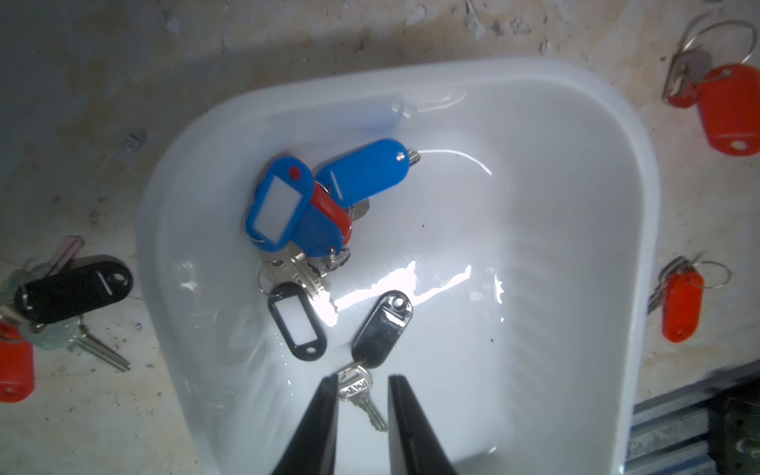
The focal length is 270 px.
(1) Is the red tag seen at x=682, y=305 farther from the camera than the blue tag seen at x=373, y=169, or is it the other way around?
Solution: The red tag
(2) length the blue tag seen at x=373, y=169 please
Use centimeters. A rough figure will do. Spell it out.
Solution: Four centimetres
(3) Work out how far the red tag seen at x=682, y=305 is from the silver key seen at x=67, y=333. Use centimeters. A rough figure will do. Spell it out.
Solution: Thirty-seven centimetres
